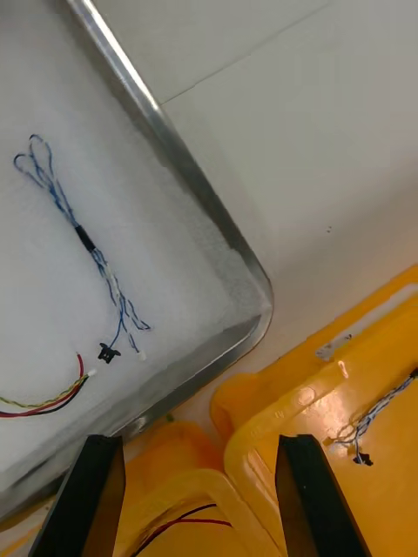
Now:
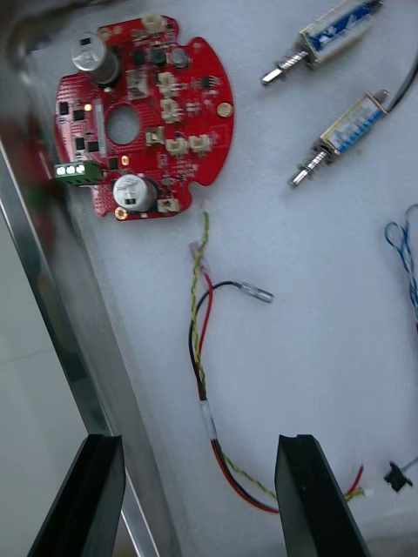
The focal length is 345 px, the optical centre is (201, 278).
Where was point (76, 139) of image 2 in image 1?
out of view
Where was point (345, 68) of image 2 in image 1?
out of view
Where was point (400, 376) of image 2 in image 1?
[77, 273]
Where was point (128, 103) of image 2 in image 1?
out of view
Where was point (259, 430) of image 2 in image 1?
out of view
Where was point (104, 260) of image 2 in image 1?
out of view
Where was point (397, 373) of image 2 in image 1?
[73, 272]
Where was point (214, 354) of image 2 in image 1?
out of view
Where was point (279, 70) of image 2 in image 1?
out of view
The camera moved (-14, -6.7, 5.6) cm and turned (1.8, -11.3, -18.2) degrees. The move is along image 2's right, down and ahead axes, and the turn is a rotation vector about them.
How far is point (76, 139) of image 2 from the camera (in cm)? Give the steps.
In image 1: out of view, so can't triangulate
Estimated depth: about 17.0 cm
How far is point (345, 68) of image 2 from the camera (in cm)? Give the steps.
In image 1: out of view, so can't triangulate
Estimated depth: about 16.5 cm
